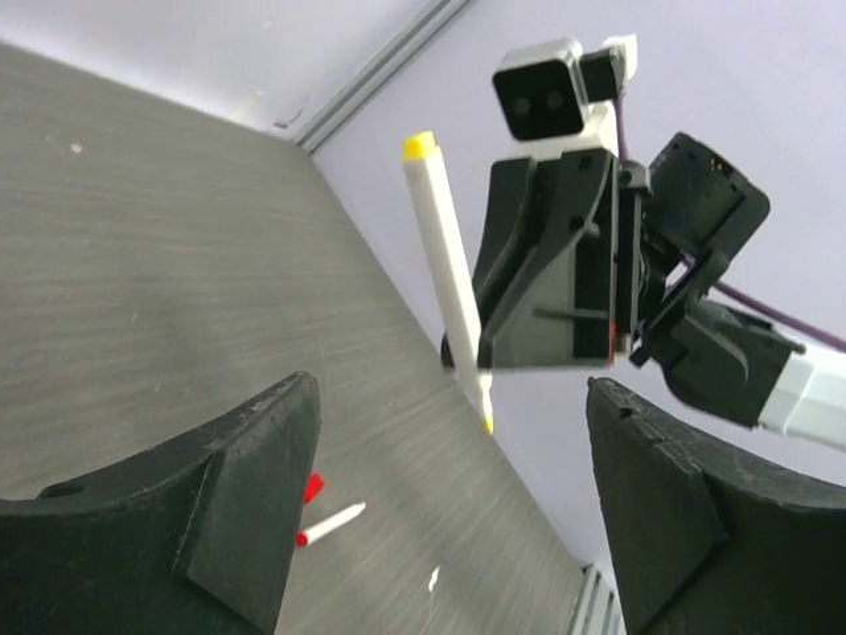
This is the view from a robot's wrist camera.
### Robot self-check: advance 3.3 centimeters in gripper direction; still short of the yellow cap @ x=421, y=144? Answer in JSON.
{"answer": true}

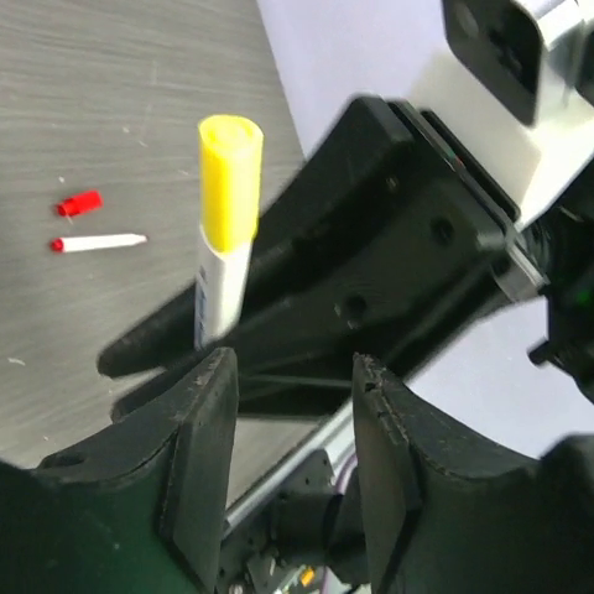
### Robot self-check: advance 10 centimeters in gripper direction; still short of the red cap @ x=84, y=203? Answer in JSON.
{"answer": true}

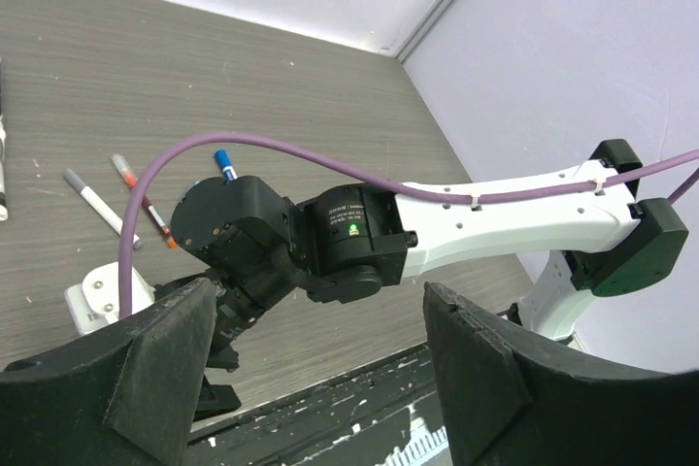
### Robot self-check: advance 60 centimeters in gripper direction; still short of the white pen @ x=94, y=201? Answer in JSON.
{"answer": false}

